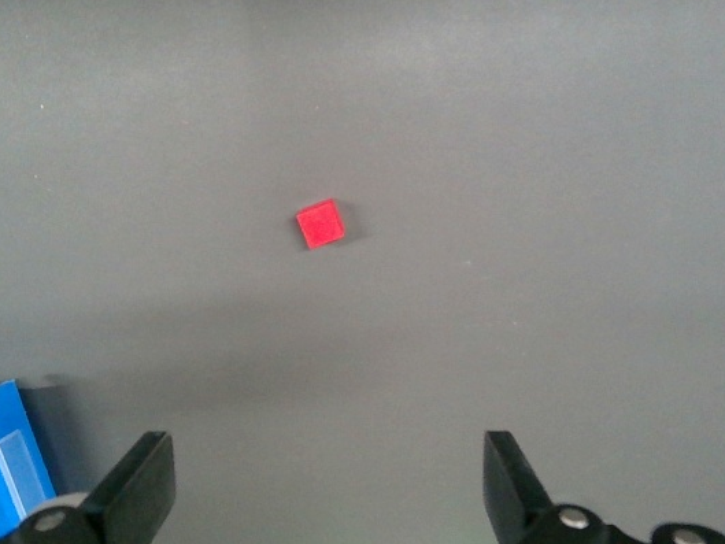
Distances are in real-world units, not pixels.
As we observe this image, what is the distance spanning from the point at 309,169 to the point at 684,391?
48.8 cm

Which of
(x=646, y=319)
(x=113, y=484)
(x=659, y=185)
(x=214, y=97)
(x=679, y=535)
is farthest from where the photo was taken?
(x=646, y=319)

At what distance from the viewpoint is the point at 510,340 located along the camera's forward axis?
58.4 cm

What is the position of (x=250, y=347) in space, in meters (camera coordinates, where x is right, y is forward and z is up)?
(-0.123, 0.577, -0.082)

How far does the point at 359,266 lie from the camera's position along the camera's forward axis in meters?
0.558

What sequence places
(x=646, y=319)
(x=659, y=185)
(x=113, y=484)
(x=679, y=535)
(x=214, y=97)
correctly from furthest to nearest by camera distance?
(x=646, y=319), (x=659, y=185), (x=214, y=97), (x=113, y=484), (x=679, y=535)

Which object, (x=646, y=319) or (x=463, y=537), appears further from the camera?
(x=463, y=537)

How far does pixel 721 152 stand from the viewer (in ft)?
1.767

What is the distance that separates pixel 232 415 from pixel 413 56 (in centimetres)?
42.8

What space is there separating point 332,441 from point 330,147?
32.9 centimetres

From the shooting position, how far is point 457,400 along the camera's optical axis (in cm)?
60.0

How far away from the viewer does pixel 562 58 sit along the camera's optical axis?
51.2cm

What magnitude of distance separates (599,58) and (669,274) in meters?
0.239

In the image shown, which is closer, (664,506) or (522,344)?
(522,344)

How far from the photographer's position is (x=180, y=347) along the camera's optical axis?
57.5 cm

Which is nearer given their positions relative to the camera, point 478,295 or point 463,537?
point 478,295

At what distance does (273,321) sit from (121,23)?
0.327m

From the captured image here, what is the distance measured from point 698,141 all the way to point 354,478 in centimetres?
51.8

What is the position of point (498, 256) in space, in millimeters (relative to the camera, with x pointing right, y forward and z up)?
(142, 559, 16)

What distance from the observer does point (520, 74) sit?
0.515 metres

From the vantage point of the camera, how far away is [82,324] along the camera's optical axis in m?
0.565

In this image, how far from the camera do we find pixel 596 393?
23.73 inches

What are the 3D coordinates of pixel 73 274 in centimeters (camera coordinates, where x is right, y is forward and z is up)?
(-30.5, 55.1, -0.3)
